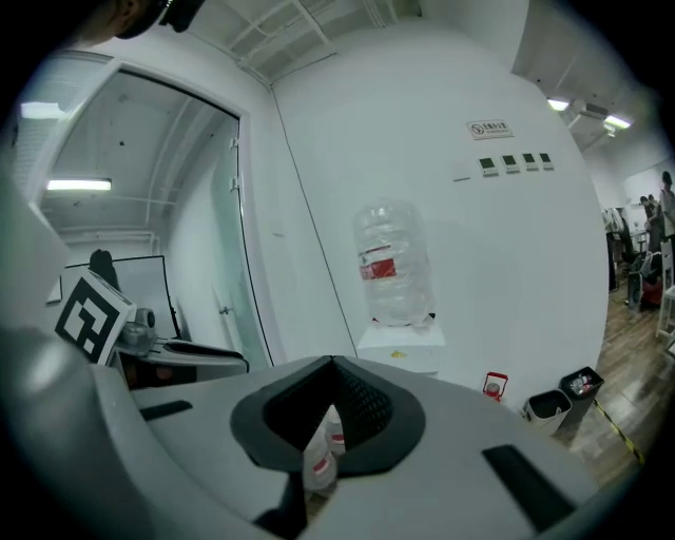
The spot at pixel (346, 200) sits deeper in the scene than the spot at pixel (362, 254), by 20.2 cm.
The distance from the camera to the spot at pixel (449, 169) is 57.8 cm.
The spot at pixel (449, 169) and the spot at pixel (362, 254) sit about 60.3 cm from each other.
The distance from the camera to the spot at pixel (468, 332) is 59.9 cm.
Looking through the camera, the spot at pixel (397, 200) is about 50.1 cm away.
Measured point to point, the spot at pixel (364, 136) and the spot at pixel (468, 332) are 113.3 cm apart.
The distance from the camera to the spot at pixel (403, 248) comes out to 48.4 cm.
